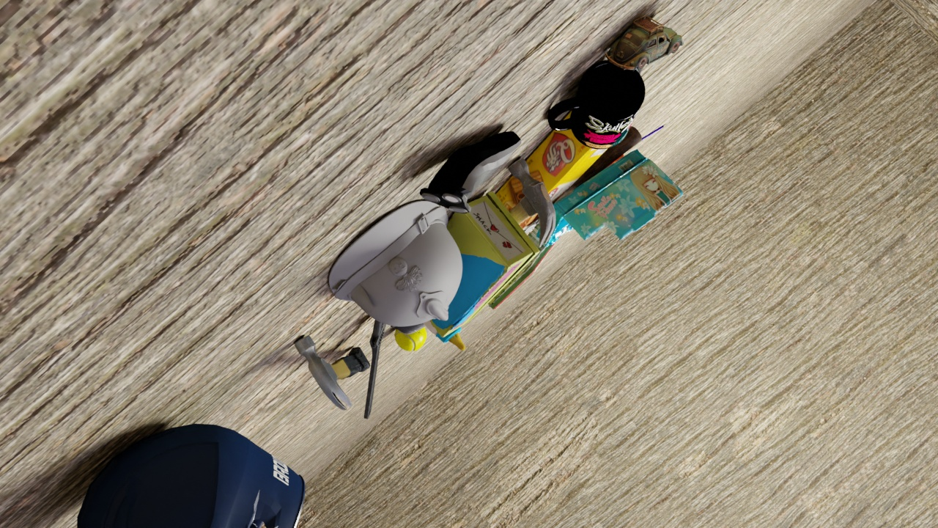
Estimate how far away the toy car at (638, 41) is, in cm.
82.5
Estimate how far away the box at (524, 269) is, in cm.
117.3
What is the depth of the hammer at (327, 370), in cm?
109.8
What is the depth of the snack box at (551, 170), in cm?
104.0
